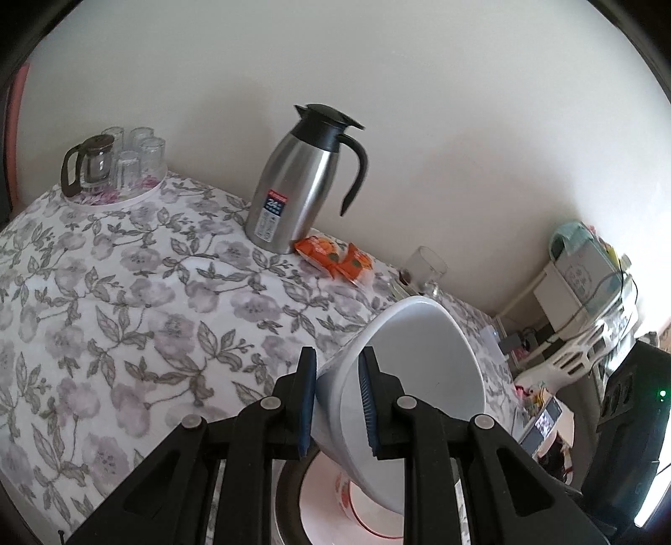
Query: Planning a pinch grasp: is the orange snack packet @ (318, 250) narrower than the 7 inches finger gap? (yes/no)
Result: yes
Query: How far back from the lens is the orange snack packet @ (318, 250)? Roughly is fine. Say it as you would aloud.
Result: nineteen inches
